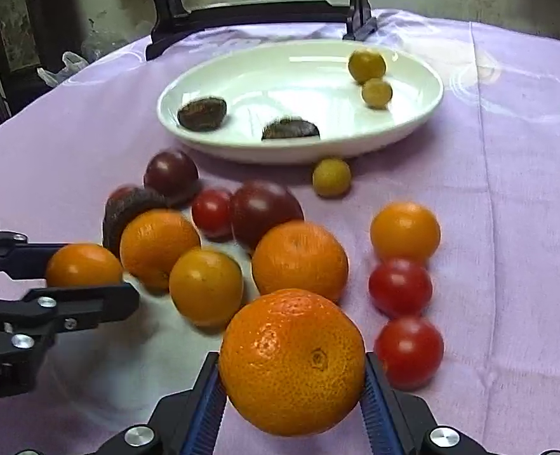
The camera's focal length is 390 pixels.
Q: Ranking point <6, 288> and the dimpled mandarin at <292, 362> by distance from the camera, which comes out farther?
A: point <6, 288>
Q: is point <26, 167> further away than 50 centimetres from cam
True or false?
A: false
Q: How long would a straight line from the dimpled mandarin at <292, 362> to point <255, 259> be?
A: 9.1 centimetres
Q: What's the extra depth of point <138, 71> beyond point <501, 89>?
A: 17.2 centimetres
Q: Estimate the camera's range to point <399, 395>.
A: 8.8 centimetres
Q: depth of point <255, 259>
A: 18.4 centimetres
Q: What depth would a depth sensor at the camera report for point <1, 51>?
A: 141.2 centimetres
